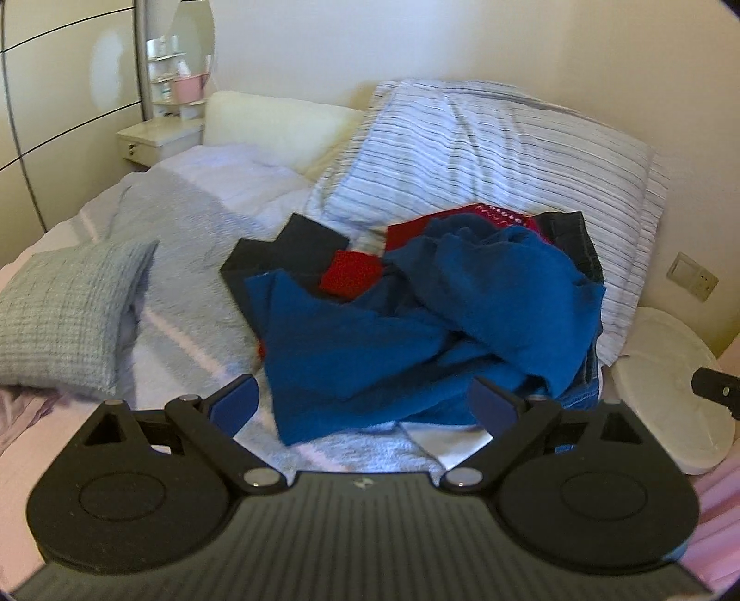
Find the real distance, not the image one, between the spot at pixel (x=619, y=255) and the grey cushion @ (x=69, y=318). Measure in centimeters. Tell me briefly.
~98.8 cm
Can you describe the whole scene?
This is a bedroom seen from above a black gripper, with a bed covered in pale grey and pinkish bedding. A pile of blue, red and dark cloth lies on the bed in front of a large striped pillow, and a grey textured cushion sits at the left. Behind the bed are a pale panelled wardrobe or door, a small white table with shelves and a mirror, and a plain wall with a socket or switch plate at the right.
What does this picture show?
A robot's black gripper is held over a bed with a heap of blue, red and dark fabric items lying on it.
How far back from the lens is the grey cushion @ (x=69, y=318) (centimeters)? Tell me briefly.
Somewhere near 42.1 cm.
